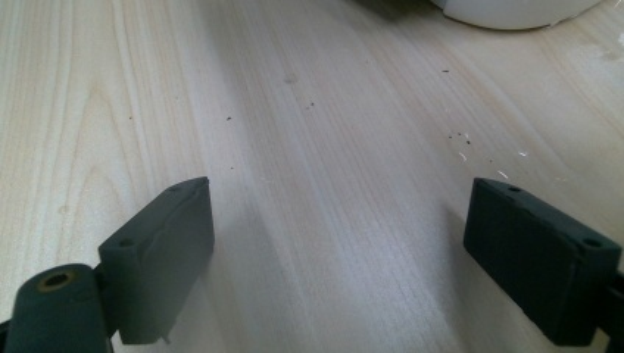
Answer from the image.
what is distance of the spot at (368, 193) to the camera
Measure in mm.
110

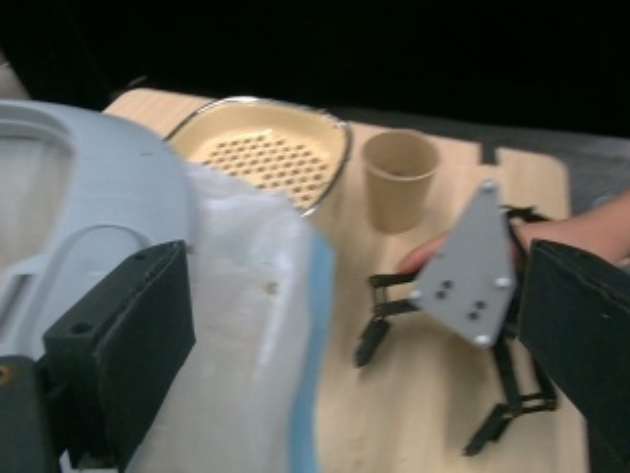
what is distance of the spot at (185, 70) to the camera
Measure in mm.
1647

